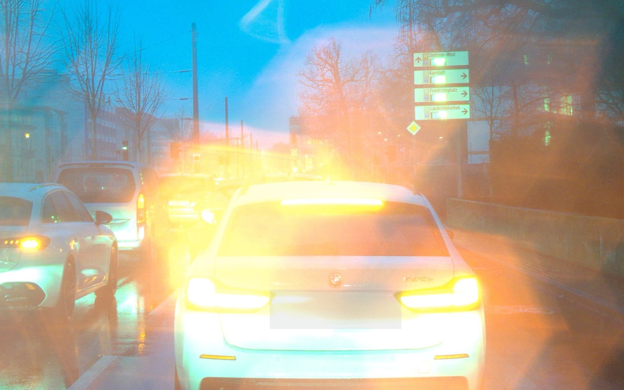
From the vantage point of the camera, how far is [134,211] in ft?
61.0

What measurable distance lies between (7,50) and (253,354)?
19.3m

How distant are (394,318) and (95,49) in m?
29.4

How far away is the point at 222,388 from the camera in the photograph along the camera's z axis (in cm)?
581

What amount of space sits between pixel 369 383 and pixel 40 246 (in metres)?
5.51

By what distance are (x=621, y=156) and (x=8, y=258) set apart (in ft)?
41.2

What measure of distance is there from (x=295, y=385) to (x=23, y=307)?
543 cm

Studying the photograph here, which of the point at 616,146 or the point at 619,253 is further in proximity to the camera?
the point at 616,146

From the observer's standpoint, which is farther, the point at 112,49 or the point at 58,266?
the point at 112,49

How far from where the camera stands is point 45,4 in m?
24.5

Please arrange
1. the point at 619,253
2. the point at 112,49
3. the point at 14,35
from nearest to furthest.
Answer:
the point at 619,253, the point at 14,35, the point at 112,49

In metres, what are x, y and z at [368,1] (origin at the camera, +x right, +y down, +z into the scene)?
(1.81, -6.13, 35.69)

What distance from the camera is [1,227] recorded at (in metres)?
10.5

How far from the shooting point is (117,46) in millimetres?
34156

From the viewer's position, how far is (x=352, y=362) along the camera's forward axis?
19.2 feet

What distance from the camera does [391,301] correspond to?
5.91 metres

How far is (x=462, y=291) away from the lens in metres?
5.90

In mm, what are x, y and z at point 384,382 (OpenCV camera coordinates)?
(377, 967, 5828)

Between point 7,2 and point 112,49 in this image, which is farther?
point 112,49

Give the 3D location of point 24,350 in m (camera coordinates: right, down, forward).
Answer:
(-2.72, 1.46, 10.60)

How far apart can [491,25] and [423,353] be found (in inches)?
1205

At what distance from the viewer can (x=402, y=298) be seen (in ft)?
19.3

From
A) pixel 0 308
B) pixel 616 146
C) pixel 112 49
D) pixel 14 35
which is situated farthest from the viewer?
pixel 112 49
